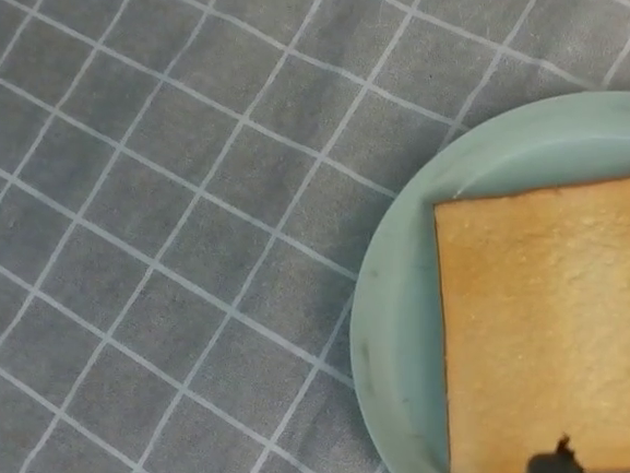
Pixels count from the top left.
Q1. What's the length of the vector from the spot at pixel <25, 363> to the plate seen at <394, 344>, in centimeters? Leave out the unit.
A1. 18.3

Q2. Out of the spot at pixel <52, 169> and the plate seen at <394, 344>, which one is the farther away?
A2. spot at pixel <52, 169>

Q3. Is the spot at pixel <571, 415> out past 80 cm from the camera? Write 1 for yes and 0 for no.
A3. 0

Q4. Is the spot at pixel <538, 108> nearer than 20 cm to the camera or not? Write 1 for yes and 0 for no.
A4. 0

